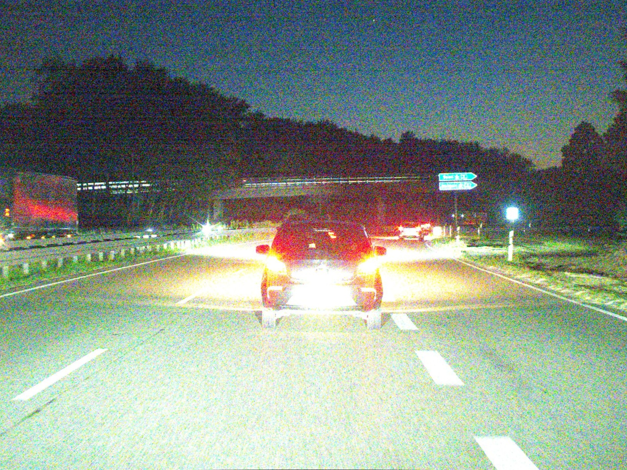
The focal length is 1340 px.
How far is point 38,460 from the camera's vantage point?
8.34 metres

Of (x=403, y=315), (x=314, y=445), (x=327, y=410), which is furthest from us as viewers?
(x=403, y=315)

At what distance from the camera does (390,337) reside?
671 inches

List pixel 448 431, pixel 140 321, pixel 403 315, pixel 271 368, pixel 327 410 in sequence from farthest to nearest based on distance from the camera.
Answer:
pixel 403 315 > pixel 140 321 > pixel 271 368 > pixel 327 410 > pixel 448 431

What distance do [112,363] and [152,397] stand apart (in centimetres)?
264

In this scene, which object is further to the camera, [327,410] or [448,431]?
[327,410]

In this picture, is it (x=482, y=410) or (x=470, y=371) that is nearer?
(x=482, y=410)

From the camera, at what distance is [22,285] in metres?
27.7

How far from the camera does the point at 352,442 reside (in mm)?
9111

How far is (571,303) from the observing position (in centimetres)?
2397

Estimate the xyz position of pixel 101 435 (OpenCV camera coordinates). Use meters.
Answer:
(-1.47, 1.39, 9.34)

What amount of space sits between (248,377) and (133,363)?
1.60 m

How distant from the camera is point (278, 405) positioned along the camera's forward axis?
35.9 ft

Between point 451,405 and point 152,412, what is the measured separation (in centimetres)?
247

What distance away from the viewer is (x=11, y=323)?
18.6 meters

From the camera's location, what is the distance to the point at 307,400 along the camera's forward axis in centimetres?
1121

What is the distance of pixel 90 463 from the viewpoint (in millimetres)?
8324

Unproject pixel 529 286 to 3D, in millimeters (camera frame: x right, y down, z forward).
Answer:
(4814, 1132, 30018)

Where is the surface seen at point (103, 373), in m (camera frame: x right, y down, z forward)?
(-2.01, 1.32, 12.85)

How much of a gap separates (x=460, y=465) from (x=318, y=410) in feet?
7.76

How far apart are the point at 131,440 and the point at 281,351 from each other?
6178 mm

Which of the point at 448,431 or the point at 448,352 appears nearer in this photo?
the point at 448,431

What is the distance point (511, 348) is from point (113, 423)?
23.4ft
